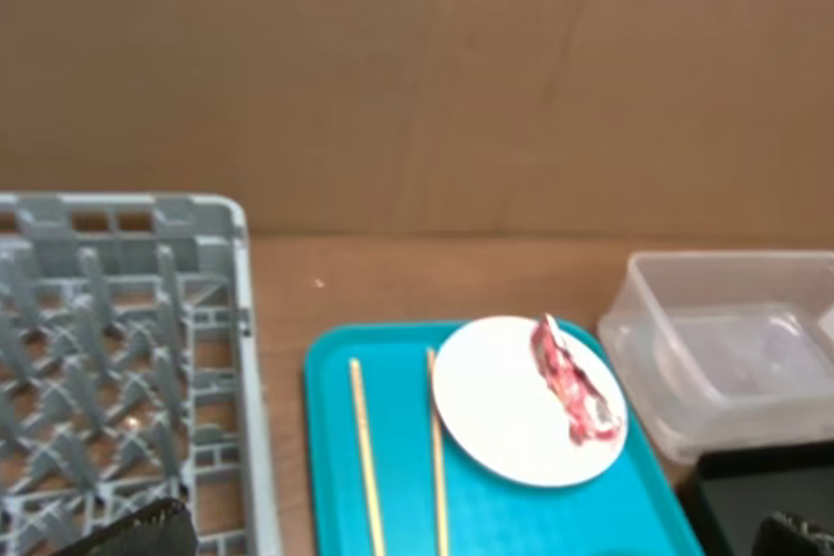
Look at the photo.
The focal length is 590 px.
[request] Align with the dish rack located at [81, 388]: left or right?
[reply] I'm going with left.
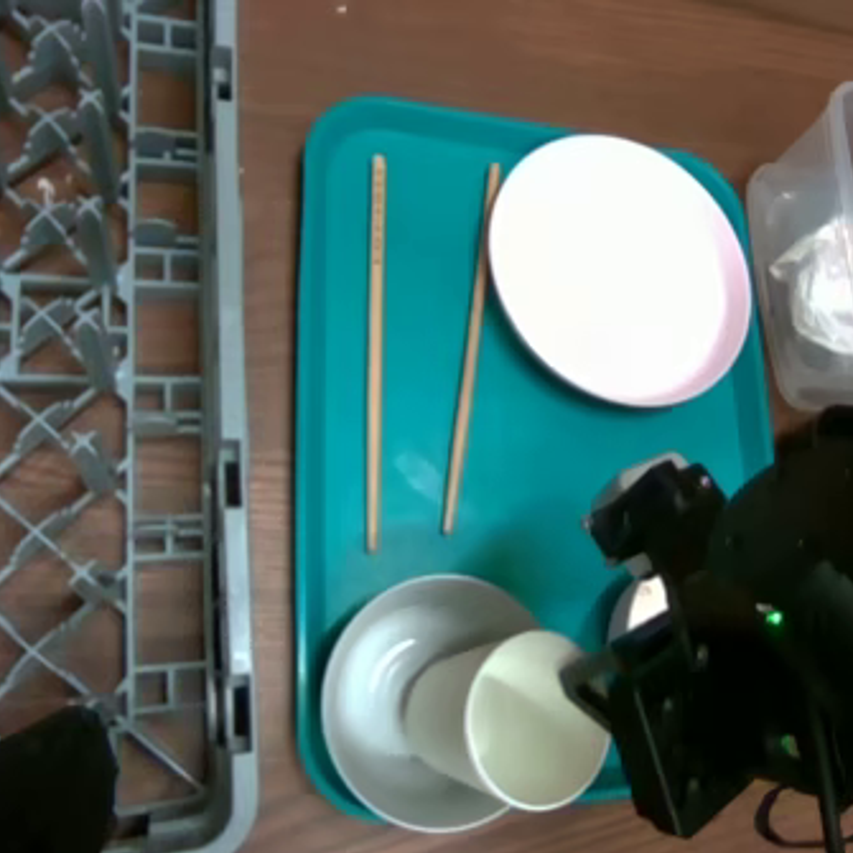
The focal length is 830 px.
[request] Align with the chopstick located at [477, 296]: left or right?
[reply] I'm going with left.
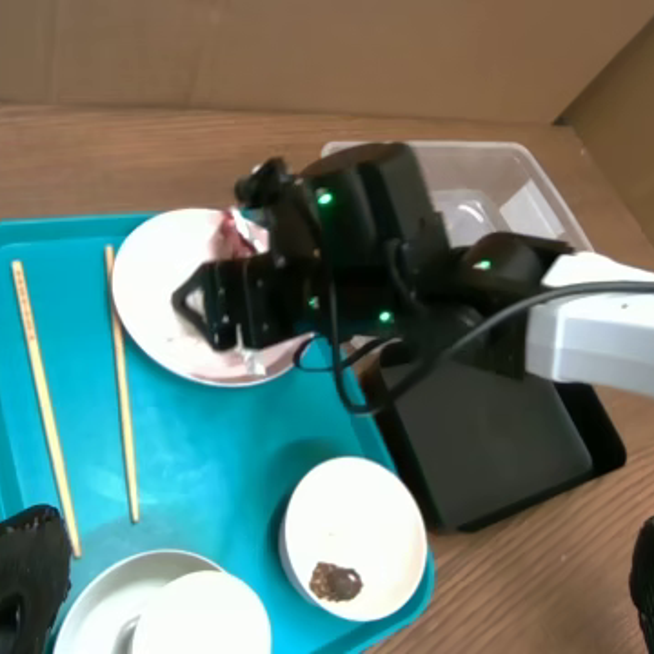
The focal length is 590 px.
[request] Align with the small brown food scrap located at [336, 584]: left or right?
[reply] I'm going with left.
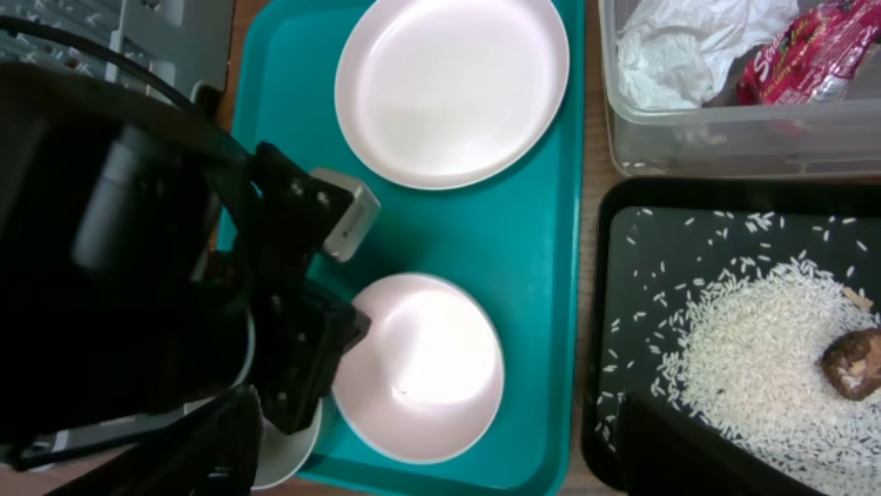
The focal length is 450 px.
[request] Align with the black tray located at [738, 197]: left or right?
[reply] I'm going with right.
